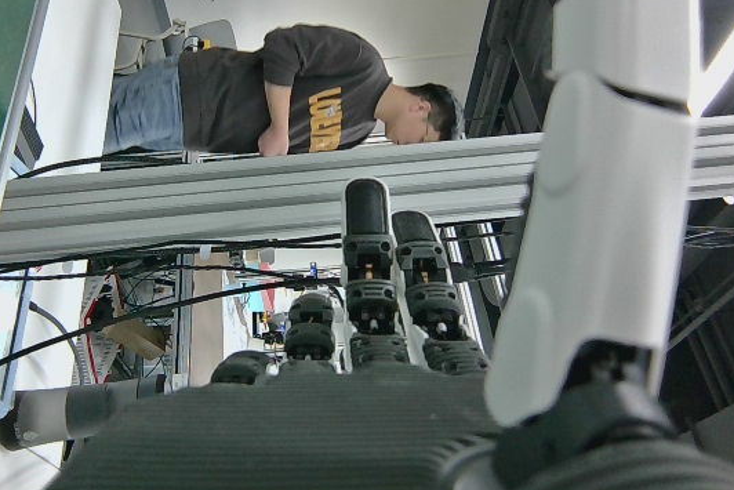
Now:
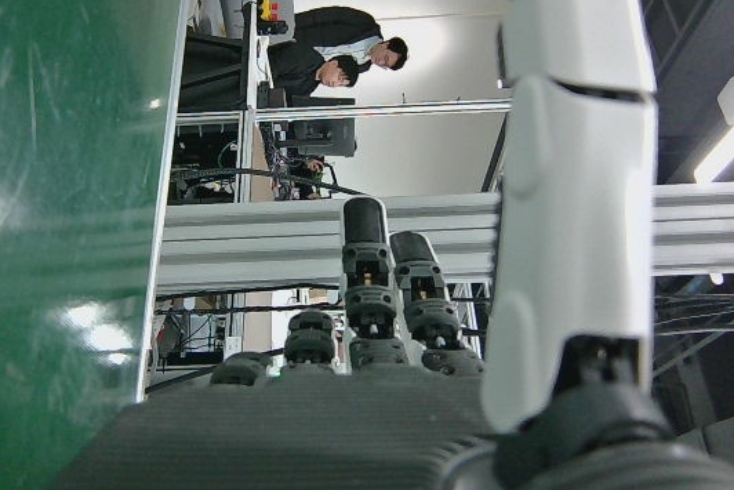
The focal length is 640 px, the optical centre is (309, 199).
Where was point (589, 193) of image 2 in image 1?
moved
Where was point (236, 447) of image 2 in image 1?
on the gripper
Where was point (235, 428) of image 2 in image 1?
on the gripper
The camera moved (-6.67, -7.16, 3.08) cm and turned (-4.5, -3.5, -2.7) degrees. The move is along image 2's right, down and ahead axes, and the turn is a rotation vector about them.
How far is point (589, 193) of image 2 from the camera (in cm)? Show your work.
Match in image 1: it moved, so can't triangulate
Depth: about 6.7 cm
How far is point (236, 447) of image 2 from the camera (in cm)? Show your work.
Match in image 1: it moves with the camera, so can't triangulate
Depth: about 8.1 cm
